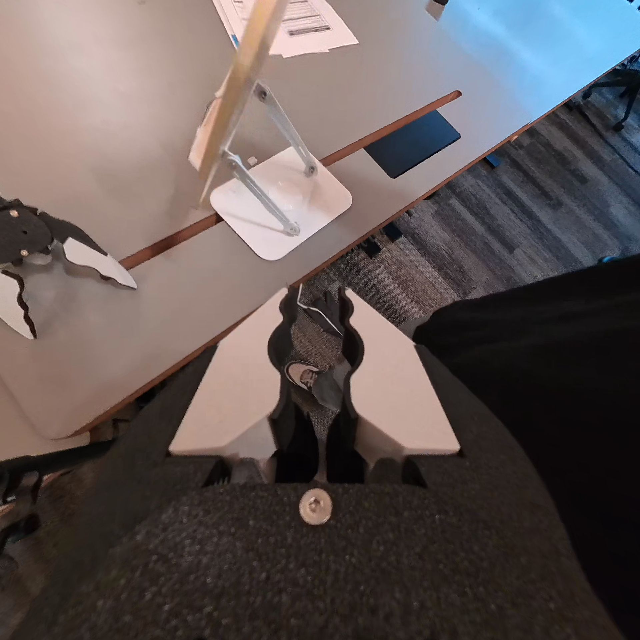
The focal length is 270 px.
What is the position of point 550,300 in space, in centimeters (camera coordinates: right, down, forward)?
(21.3, -1.8, 24.8)

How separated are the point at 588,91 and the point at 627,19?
174.7 cm

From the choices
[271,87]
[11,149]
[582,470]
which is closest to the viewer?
[582,470]

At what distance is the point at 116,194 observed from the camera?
43.2cm

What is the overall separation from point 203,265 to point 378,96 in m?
0.58

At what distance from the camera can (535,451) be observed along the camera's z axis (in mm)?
170

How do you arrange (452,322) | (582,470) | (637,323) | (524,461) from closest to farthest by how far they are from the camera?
(524,461) < (582,470) < (637,323) < (452,322)

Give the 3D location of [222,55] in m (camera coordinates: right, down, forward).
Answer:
(-0.204, -0.554, 0.562)

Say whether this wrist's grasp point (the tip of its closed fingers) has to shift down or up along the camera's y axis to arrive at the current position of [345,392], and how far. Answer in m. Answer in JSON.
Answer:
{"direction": "down", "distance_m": 0.035}

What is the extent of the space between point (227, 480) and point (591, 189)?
2999mm

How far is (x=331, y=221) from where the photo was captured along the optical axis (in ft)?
1.65

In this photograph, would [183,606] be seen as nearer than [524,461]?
Yes

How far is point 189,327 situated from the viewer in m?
0.40

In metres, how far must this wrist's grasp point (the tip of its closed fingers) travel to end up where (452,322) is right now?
0.24

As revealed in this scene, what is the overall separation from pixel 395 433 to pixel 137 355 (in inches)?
16.19

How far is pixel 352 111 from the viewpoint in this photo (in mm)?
596

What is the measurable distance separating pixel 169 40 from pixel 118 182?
0.36 metres

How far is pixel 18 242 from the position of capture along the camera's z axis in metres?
0.30

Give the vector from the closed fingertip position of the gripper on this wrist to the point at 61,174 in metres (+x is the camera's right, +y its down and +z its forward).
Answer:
(-0.407, -0.214, 0.270)

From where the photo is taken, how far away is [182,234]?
1.438ft

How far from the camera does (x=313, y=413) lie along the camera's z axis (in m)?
1.16

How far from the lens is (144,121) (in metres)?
0.48

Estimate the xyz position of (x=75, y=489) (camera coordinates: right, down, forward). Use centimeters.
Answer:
(-84.5, 58.8, 92.9)

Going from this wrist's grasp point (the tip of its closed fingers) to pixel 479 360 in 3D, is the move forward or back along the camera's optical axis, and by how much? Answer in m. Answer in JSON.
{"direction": "forward", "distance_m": 0.084}

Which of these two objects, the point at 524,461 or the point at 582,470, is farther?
the point at 582,470

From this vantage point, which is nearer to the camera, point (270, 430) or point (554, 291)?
point (270, 430)

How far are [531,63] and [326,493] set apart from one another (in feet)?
4.33
